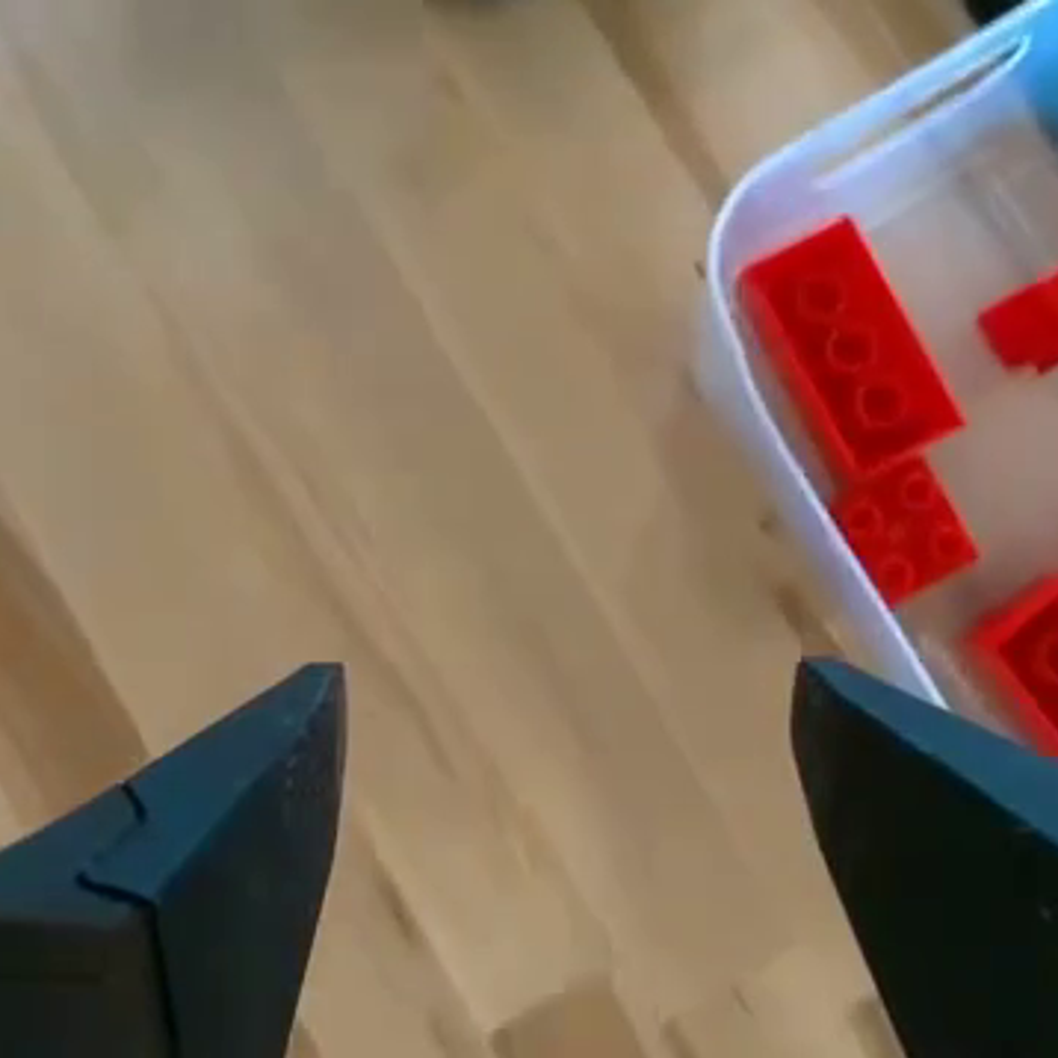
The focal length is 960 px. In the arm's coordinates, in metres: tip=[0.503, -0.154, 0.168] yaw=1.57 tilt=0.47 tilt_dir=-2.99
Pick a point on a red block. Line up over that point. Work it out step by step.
Red block: at (828, 314)
Going straight down, the gripper lands at: (569, 660)
Gap right in the picture: about 0.068 m
Gap up in the picture: about 0.090 m
Picture right, in the arm's axes = (cos(yaw), sin(yaw)) = (cos(1.57), sin(1.57)) = (0.001, 1.000)
Picture up, in the arm's axes = (-sin(yaw), cos(yaw)) = (-1.000, 0.001)
Move = gap right * picture right + gap up * picture up = 0.068 * (0.001, 1.000) + 0.090 * (-1.000, 0.001) = (-0.090, 0.068) m
Target = tip + move = (0.503, -0.154) + (-0.090, 0.068) = (0.413, -0.086) m
Distance to move = sqrt((-0.090)^2 + 0.068^2) = 0.113 m
Lined up before moving (within 0.02 m)? 0.113 >= 0.02, so no
